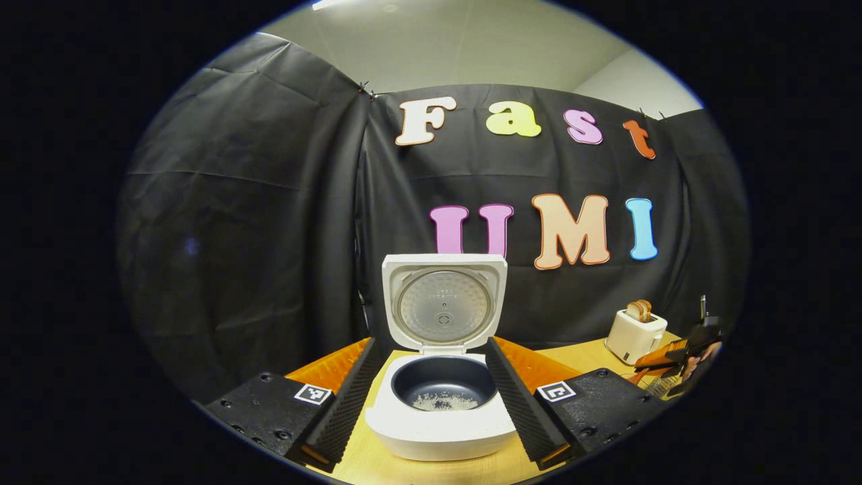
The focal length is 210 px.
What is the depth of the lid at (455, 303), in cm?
40.0
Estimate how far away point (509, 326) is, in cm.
72.2
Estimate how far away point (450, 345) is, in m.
0.416
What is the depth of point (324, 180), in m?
0.649
